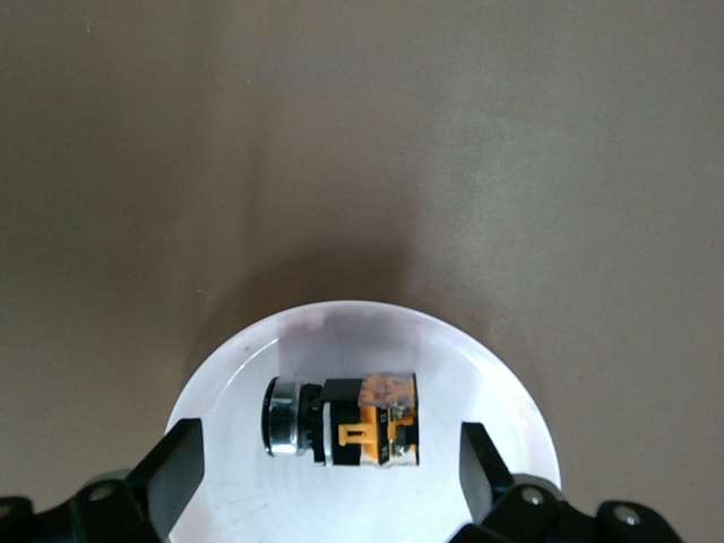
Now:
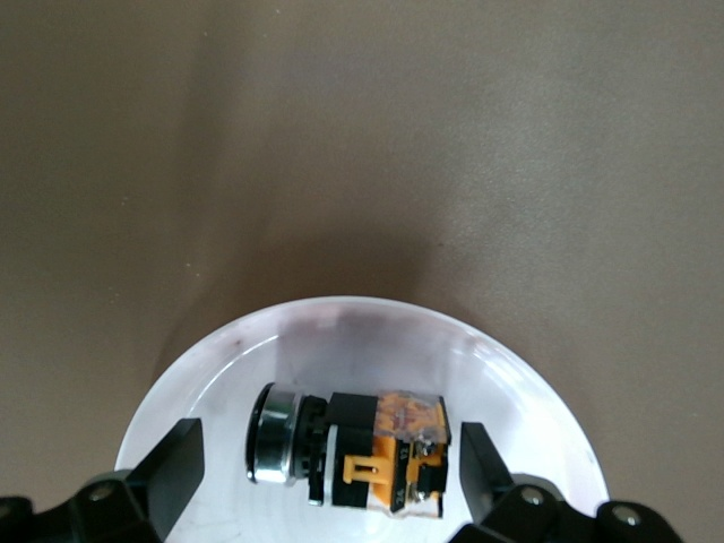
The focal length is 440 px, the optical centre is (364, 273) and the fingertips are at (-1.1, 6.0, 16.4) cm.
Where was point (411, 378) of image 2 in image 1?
[389, 361]
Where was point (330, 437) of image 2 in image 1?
[325, 412]
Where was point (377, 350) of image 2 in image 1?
[359, 342]
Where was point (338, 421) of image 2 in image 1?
[331, 399]
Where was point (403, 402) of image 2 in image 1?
[383, 380]
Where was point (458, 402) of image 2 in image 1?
[427, 376]
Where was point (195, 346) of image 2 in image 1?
[213, 355]
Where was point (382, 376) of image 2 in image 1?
[366, 362]
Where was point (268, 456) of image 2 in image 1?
[280, 432]
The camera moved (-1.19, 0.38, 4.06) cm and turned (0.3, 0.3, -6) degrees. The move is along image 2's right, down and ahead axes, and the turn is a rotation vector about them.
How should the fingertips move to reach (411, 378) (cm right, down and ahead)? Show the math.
In image 1: (389, 361)
Lens distortion: small
With the camera's turn undone = (389, 361) rotated by (-0.3, -0.3, 6) degrees = (377, 365)
Disparity in x = 377 - 411 = -34 px
Pixels from centre = 377 - 364 = 13 px
Depth = (focal length * move right - pixels from centre * move ahead) / disparity = (440 * (-1.19) - 13 * 4.06) / (-34) = (-523.6 - 52.78) / (-34) = -576.38 / (-34) = 17.0 cm
Right of the camera = (x - centre x) * depth / focal length = (411 - 364) * 17.0 / 440 = 1.8 cm
Down from the camera = (y - centre y) * depth / focal length = (378 - 273) * 17.0 / 440 = 4.1 cm
Offset = (right, down, depth) - fingertips = (1.8, 4.1, 17.0) - (-1.1, 6.0, 16.4) = (2.9, -1.9, 0.6) cm
Is that point where the fingertips would close? maybe
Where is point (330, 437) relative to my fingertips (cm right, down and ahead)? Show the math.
In image 1: (325, 412)
Lens distortion: small
With the camera's turn undone = (325, 412) rotated by (-0.3, -0.3, 6) degrees = (308, 410)
Disparity in y = 410 - 437 = -27 px
Pixels from centre = 410 - 273 = 137 px
Depth = (focal length * move down - pixels from centre * move ahead) / disparity = (440 * 0.38 - 137 * 4.06) / (-27) = (167.2 - 556.22) / (-27) = -389.02 / (-27) = 14.4 cm
Right of the camera = (x - centre x) * depth / focal length = (330 - 364) * 14.4 / 440 = -1.1 cm
Down from the camera = (y - centre y) * depth / focal length = (437 - 273) * 14.4 / 440 = 5.4 cm
Offset = (right, down, depth) - fingertips = (-1.1, 5.4, 14.4) - (-1.1, 6.0, 16.4) = (0.0, -0.6, -2.0) cm
Is that point where the fingertips would close? yes
